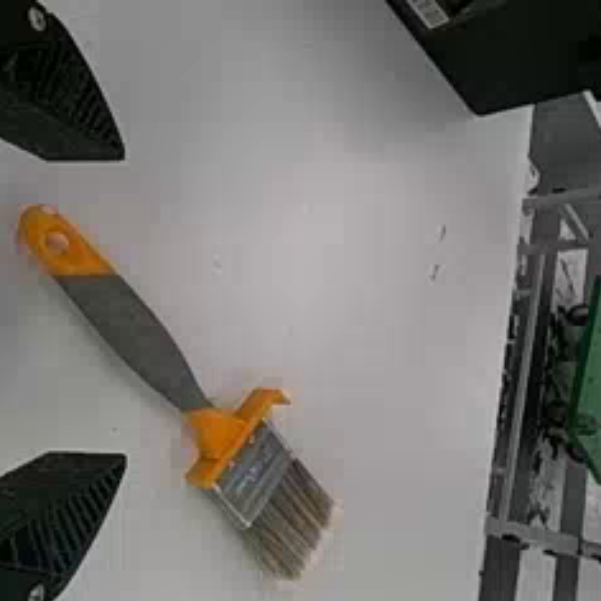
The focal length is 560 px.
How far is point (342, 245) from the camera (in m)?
0.369
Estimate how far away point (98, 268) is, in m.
0.229
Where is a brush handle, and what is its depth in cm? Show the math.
Location: (128, 324)
Edge pixels: (25, 211), (201, 406)
Apparent size = √((201 - 25)² + (406 - 211)²) = 263 px
Physical size ≈ 11.4 cm
Distance from the camera = focal length · physical size / apparent size = 560 · 11.4 / 263 = 24.3 cm
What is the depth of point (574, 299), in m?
2.860
